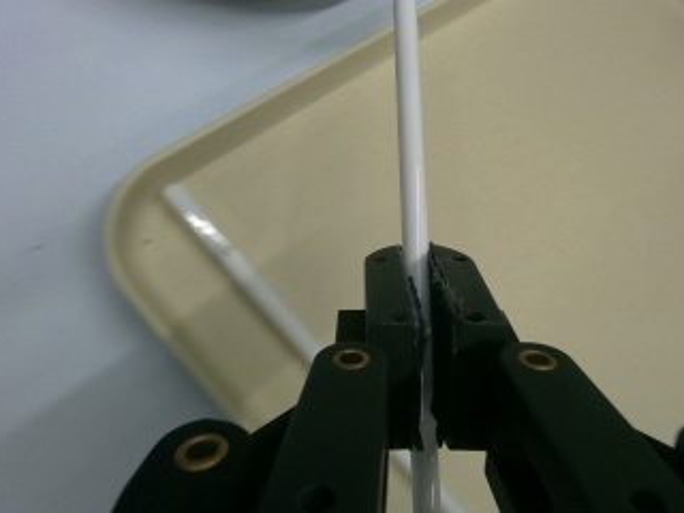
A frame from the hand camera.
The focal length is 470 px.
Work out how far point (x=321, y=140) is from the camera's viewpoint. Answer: Somewhere near 19.5 cm.
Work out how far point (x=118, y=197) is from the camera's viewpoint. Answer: Somewhere near 15.7 cm.
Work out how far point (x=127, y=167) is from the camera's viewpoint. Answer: Somewhere near 17.7 cm.
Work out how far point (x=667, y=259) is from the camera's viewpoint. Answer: Somewhere near 21.2 cm.
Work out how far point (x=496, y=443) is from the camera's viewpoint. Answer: Somewhere near 7.2 cm.
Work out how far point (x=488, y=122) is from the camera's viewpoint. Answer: Somewhere near 21.9 cm.
